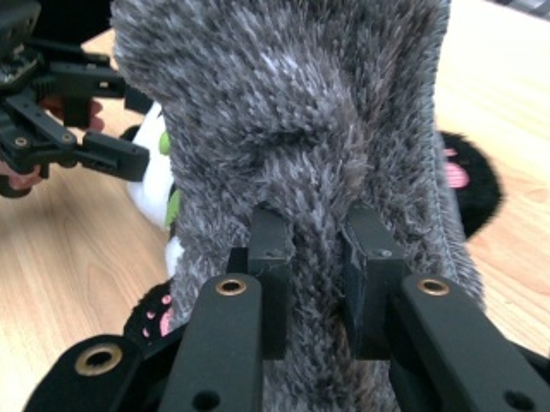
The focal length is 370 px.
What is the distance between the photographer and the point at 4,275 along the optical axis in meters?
0.30

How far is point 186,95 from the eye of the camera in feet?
0.29

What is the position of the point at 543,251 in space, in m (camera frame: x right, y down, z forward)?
(0.174, 0.029, 0.238)

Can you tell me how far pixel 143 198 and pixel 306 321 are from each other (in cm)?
16.9

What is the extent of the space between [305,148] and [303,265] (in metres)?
0.03

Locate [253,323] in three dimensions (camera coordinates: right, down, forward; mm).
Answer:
(-3, 19, 61)

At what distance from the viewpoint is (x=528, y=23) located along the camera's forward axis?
364 mm

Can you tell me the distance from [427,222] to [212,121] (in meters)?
0.07

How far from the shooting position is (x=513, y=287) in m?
0.23

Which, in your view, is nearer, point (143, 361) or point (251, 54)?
point (143, 361)

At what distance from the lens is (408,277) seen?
0.242 feet

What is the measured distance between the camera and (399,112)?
10.1 cm

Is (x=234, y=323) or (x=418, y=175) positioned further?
(x=418, y=175)

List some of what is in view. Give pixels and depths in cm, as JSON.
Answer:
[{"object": "grey fur", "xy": [293, 112], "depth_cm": 8.5}]

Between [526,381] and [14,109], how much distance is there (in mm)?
253

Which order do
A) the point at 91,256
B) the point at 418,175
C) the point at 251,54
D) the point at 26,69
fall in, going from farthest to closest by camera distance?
the point at 91,256, the point at 26,69, the point at 418,175, the point at 251,54

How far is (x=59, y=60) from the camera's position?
254 millimetres

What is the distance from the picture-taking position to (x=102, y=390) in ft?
0.17
